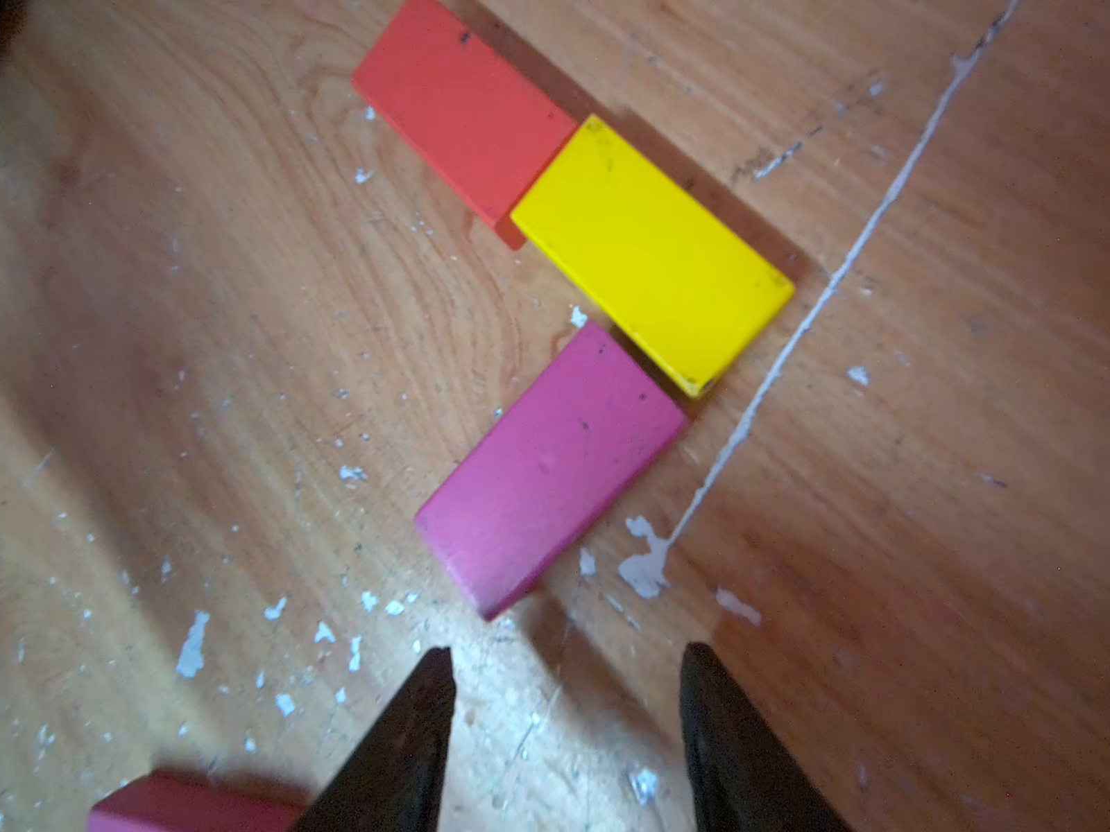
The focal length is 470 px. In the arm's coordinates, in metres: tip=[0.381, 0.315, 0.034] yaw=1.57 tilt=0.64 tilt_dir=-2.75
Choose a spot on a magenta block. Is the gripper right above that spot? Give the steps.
Magenta block: at (550, 467)
Where the gripper would land: (592, 644)
Error right in the picture ~ -0.005 m
Error up in the picture ~ 0.039 m
Picture right, in the arm's axes = (cos(yaw), sin(yaw)) = (cos(1.57), sin(1.57)) = (0.001, 1.000)
Picture up, in the arm's axes = (-sin(yaw), cos(yaw)) = (-1.000, 0.001)
Move = error right * picture right + error up * picture up = -0.005 * (0.001, 1.000) + 0.039 * (-1.000, 0.001) = (-0.039, -0.005) m
Target = tip + move = (0.381, 0.315) + (-0.039, -0.005) = (0.342, 0.310) m
Length of the move = sqrt((-0.039)**2 + (-0.005)**2) = 0.039 m
Lined up (within 0.02 m)? 0.039 >= 0.02, so no
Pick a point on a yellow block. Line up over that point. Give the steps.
Yellow block: at (651, 251)
Where the gripper would land: (592, 644)
Error right in the picture ~ 0.017 m
Error up in the picture ~ 0.081 m
Picture right, in the arm's axes = (cos(yaw), sin(yaw)) = (cos(1.57), sin(1.57)) = (0.001, 1.000)
Picture up, in the arm's axes = (-sin(yaw), cos(yaw)) = (-1.000, 0.001)
Move = error right * picture right + error up * picture up = 0.017 * (0.001, 1.000) + 0.081 * (-1.000, 0.001) = (-0.081, 0.017) m
Target = tip + move = (0.381, 0.315) + (-0.081, 0.017) = (0.300, 0.332) m
Length of the move = sqrt((-0.081)**2 + 0.017**2) = 0.083 m
Lined up to begin with (within 0.02 m)? 0.083 >= 0.02, so no
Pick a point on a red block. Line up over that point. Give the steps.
Red block: at (465, 109)
Where the gripper would land: (592, 644)
Error right in the picture ~ -0.028 m
Error up in the picture ~ 0.121 m
Picture right, in the arm's axes = (cos(yaw), sin(yaw)) = (cos(1.57), sin(1.57)) = (0.001, 1.000)
Picture up, in the arm's axes = (-sin(yaw), cos(yaw)) = (-1.000, 0.001)
Move = error right * picture right + error up * picture up = -0.028 * (0.001, 1.000) + 0.121 * (-1.000, 0.001) = (-0.121, -0.028) m
Target = tip + move = (0.381, 0.315) + (-0.121, -0.028) = (0.260, 0.287) m
Length of the move = sqrt((-0.121)**2 + (-0.028)**2) = 0.124 m
Lined up to begin with (within 0.02 m)? 0.124 >= 0.02, so no
